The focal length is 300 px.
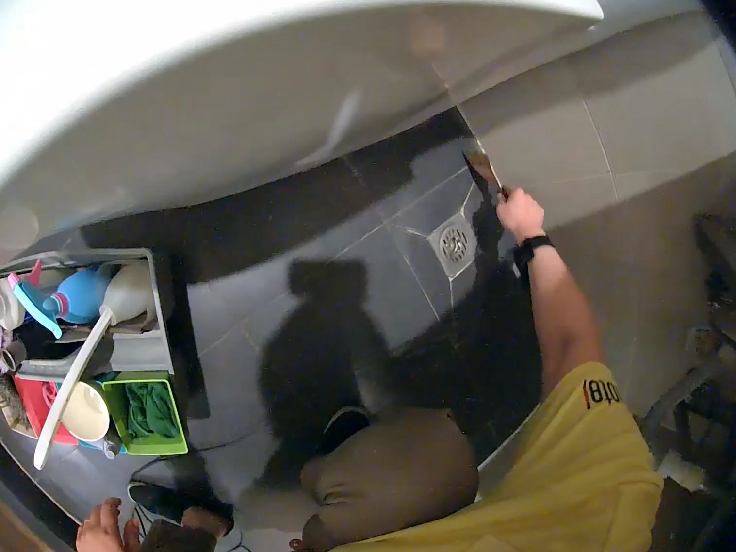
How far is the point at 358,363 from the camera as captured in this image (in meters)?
0.518

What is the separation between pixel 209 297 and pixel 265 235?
13.2cm

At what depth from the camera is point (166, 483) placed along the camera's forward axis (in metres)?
0.381

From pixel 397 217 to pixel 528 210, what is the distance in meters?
0.234

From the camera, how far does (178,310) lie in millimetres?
395

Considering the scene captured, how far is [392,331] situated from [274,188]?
320 millimetres

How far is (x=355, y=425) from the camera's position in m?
0.521

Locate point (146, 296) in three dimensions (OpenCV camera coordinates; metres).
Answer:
(-0.266, 0.026, 0.286)

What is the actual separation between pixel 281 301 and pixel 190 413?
259mm

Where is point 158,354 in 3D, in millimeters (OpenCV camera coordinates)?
(-252, 97, 288)

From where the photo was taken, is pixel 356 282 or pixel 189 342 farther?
pixel 356 282

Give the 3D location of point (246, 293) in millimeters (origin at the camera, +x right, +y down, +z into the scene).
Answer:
(-189, 27, 437)

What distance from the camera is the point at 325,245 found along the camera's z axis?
477 mm

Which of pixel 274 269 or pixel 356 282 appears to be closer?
pixel 274 269

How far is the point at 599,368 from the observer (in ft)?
0.752

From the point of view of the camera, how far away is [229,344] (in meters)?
0.428

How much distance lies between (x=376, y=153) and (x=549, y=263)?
0.333 metres

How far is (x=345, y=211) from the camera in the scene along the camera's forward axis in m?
0.481

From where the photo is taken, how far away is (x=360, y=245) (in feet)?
1.641

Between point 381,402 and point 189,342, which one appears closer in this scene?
point 189,342

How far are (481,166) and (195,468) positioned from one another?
0.846 meters
